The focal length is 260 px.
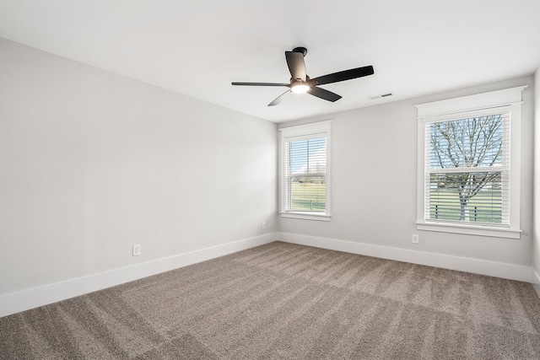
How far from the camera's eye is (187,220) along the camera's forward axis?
3.75 m

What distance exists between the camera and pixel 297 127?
200 inches

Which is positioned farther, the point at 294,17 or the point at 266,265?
the point at 266,265

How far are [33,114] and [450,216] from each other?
502cm

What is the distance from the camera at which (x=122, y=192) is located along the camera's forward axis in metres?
3.08

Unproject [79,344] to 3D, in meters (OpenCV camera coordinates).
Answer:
(-1.38, 1.20, 1.88)

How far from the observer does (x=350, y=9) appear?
6.35 feet

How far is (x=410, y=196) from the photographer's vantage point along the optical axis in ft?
12.6

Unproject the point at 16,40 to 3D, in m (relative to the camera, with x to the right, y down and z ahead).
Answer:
(-2.29, -1.26, 2.34)

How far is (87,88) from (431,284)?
14.6 feet

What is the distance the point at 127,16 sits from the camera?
2.02 meters

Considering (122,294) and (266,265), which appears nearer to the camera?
(122,294)

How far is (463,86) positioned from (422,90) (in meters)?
0.48

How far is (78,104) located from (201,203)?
193 centimetres

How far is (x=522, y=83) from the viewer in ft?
10.2

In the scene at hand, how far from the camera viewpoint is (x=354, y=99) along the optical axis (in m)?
3.88

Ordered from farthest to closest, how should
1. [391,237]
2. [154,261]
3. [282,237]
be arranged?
1. [282,237]
2. [391,237]
3. [154,261]

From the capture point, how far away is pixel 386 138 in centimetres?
406

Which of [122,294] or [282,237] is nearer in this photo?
[122,294]

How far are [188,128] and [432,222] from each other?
12.3ft

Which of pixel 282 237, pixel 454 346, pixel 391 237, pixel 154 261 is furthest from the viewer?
pixel 282 237

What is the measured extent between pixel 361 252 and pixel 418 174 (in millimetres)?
1502

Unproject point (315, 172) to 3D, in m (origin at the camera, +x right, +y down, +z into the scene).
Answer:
(0.86, -0.14, 4.93)
